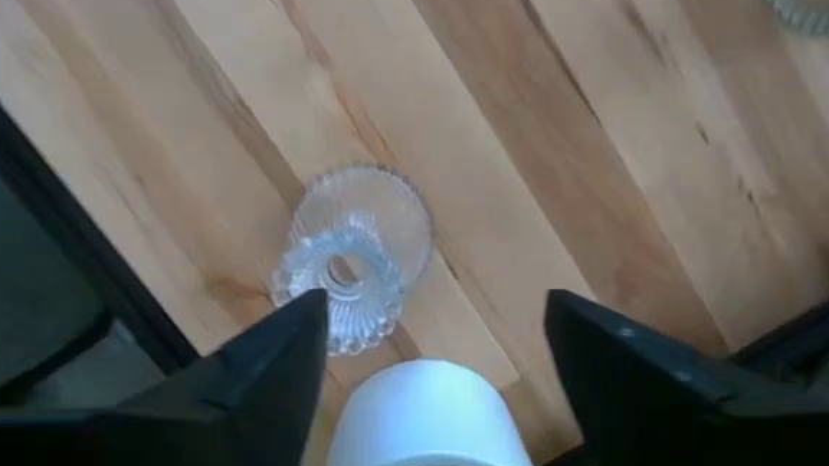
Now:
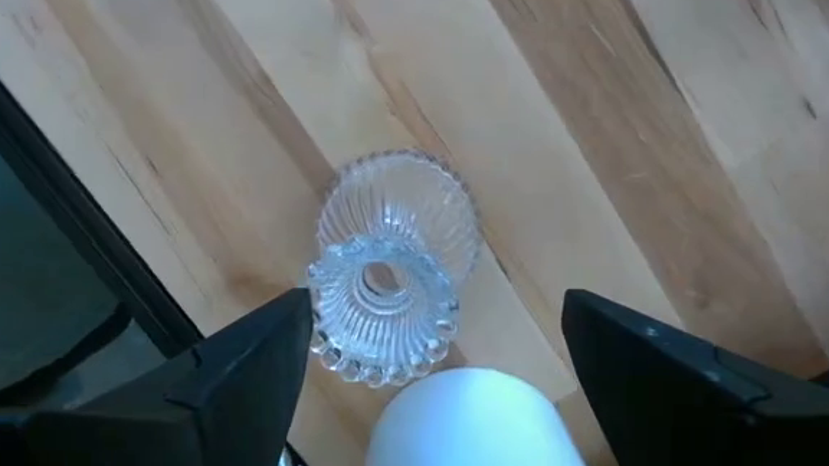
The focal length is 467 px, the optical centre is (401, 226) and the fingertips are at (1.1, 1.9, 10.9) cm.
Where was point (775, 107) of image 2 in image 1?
[676, 135]
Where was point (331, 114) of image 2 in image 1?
[300, 135]
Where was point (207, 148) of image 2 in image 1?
[189, 164]
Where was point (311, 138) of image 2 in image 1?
[283, 156]
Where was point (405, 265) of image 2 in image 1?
[362, 256]
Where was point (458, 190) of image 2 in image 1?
[414, 200]
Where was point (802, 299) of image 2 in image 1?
[706, 297]
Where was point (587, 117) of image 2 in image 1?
[522, 140]
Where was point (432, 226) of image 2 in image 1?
[390, 229]
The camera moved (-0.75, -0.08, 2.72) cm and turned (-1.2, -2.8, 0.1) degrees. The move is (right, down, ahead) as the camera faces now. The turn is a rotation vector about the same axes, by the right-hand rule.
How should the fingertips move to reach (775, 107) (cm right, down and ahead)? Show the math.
Match in image 1: (676, 135)
Lens distortion: small
Corrected for the turn = (676, 135) rotated by (1.2, 2.8, -0.1) degrees = (709, 121)
Shift in x = 709 - 775 = -66 px
Pixels from centre = 709 - 401 = 308 px
Depth = (focal length * move right - pixels from centre * move ahead) / shift = (467 * (-0.75) - 308 * 2.72) / (-66) = (-350.25 - 837.76) / (-66) = -1188.01 / (-66) = 18.0 cm
Right of the camera ≈ 14.6 cm
Down from the camera ≈ -4.7 cm
Offset = (right, down, depth) - fingertips = (14.6, -4.7, 18.0) - (1.1, 1.9, 10.9) = (13.5, -6.6, 7.1) cm
Is that point where the fingertips would close? no
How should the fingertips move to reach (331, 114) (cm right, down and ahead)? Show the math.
Match in image 1: (300, 135)
Lens distortion: small
Corrected for the turn = (300, 135) rotated by (1.2, 2.8, -0.1) degrees = (323, 126)
Shift in y = 126 - 114 = 12 px
Pixels from centre = 126 - 226 = -100 px
Depth = (focal length * move down - pixels from centre * move ahead) / shift = (467 * (-0.08) - (-100) * 2.72) / 12 = (-37.36 - (-272)) / 12 = 234.64 / 12 = 19.6 cm
Right of the camera = (x - centre x) * depth / focal length = (331 - 401) * 19.6 / 467 = -2.9 cm
Down from the camera = (y - centre y) * depth / focal length = (114 - 226) * 19.6 / 467 = -4.7 cm
Offset = (right, down, depth) - fingertips = (-2.9, -4.7, 19.6) - (1.1, 1.9, 10.9) = (-4.0, -6.6, 8.7) cm
Is that point where the fingertips would close? no
